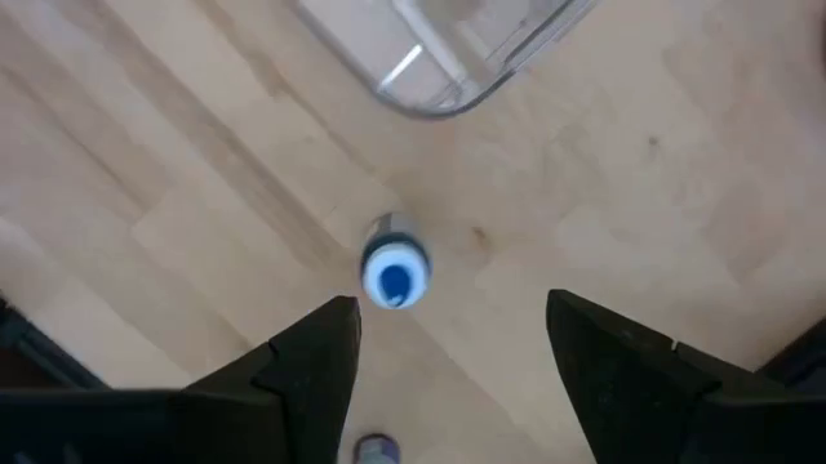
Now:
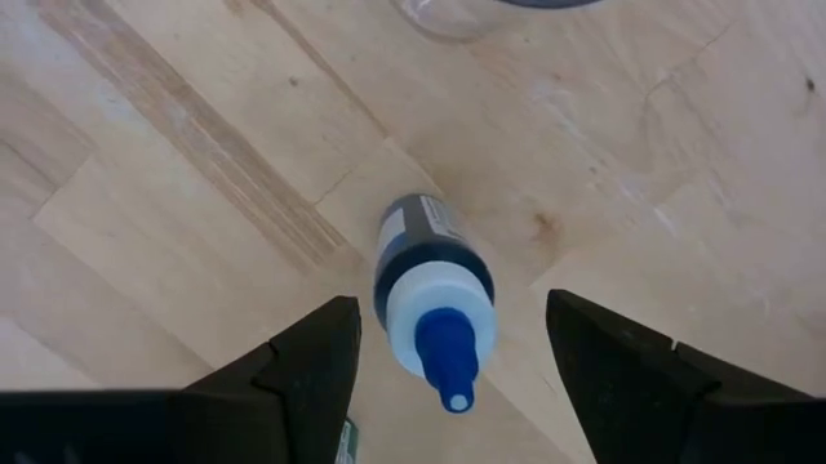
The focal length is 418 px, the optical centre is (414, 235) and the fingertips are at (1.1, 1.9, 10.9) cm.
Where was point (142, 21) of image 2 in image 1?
[213, 103]
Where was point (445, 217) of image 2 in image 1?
[410, 227]
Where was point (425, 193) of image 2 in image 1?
[397, 211]
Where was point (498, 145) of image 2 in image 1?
[447, 180]
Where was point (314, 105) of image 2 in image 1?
[321, 153]
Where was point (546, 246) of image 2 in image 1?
[482, 249]
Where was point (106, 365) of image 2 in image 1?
[175, 343]
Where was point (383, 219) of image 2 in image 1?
[368, 229]
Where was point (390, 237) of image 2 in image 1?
[372, 242]
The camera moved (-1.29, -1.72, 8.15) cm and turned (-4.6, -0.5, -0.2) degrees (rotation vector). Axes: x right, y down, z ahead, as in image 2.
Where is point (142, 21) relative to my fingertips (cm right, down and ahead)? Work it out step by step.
In image 1: (213, 103)
Lens distortion: small
Without the rotation = (213, 103) rotated by (4.6, 0.5, 0.2) degrees = (212, 65)
Shift in x = 212 − 142 = 70 px
Pixels from centre = 212 − 414 = -202 px
Depth = (focal length × move right − pixels from centre × move ahead) / shift = (418 × (-1.29) − (-202) × 8.15) / 70 = (-539.22 − (-1646.3)) / 70 = 1107.08 / 70 = 15.8 cm
Right of the camera ≈ -10.4 cm
Down from the camera ≈ -8.2 cm
Offset = (right, down, depth) − fingertips = (-10.4, -8.2, 15.8) − (1.1, 1.9, 10.9) = (-11.5, -10.1, 4.9) cm
If I closed now, would that point be between the fingertips? no
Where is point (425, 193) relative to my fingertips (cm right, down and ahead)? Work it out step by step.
In image 1: (397, 211)
Lens distortion: small
Without the rotation = (397, 211) rotated by (4.6, 0.5, 0.2) degrees = (401, 177)
Shift in x = 401 − 425 = -24 px
Pixels from centre = 401 − 414 = -13 px
Depth = (focal length × move right − pixels from centre × move ahead) / shift = (418 × (-1.29) − (-13) × 8.15) / (-24) = (-539.22 − (-105.95)) / (-24) = -433.27 / (-24) = 18.1 cm
Right of the camera = (x − centre x) × depth / focal length = (425 − 414) × 18.1 / 418 = 0.5 cm
Down from the camera = (y − centre y) × depth / focal length = (193 − 235) × 18.1 / 418 = -1.8 cm
Offset = (right, down, depth) − fingertips = (0.5, -1.8, 18.1) − (1.1, 1.9, 10.9) = (-0.6, -3.7, 7.2) cm
If I closed now, would that point be between the fingertips? no
